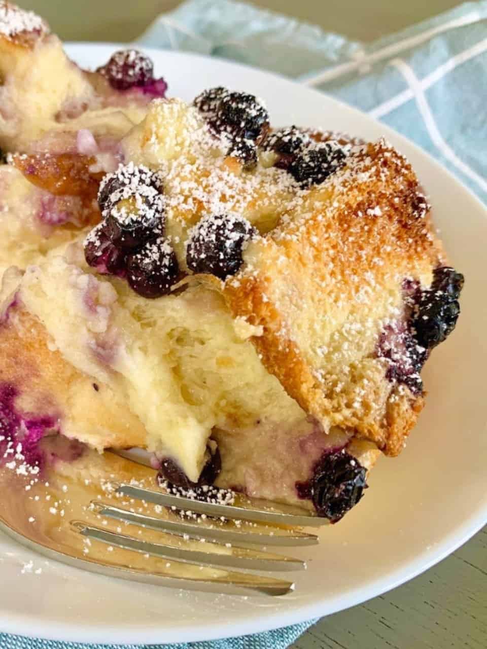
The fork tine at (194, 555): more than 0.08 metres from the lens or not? yes
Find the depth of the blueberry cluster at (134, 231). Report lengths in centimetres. Estimated at 20.5 centimetres.
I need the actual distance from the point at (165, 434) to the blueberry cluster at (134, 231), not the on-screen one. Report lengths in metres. 0.041 metres or so.
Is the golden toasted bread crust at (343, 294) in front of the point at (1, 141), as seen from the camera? yes
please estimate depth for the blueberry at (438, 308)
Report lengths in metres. Depth: 0.214 metres.
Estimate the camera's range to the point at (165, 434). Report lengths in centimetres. Roughly 21.1 centimetres.
